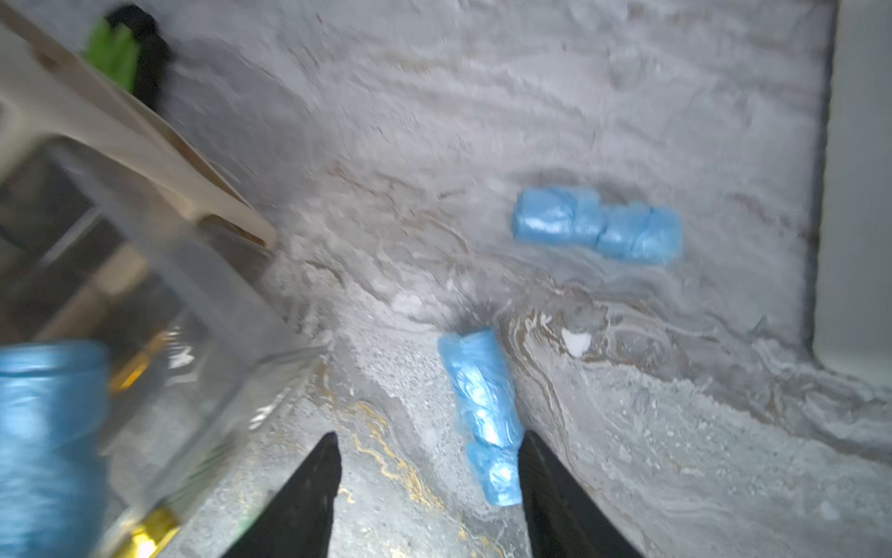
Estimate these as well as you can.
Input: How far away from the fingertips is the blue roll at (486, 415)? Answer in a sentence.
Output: The gap is 11 cm.
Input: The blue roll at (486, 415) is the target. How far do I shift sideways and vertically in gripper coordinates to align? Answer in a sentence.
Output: Move 3 cm right and 7 cm down.
